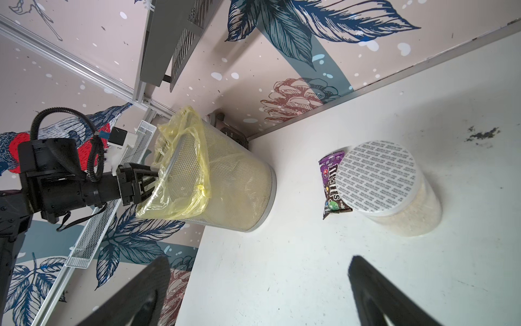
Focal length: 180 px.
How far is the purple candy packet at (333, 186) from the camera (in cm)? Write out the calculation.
Physical size ≈ 11.9 cm
Endpoints: (329, 154), (337, 212)
Apparent size = sqrt((337 - 329)^2 + (212 - 154)^2) = 59 px
Depth = focal length * physical size / apparent size = 180 * 11.9 / 59 = 36.3 cm
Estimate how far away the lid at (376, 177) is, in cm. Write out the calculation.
Physical size ≈ 8.3 cm
Endpoints: (365, 142), (389, 214)
Apparent size = sqrt((389 - 365)^2 + (214 - 142)^2) = 76 px
Depth = focal length * physical size / apparent size = 180 * 8.3 / 76 = 19.7 cm
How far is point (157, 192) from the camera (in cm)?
32.8
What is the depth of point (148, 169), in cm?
44.0
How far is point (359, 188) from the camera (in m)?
0.214
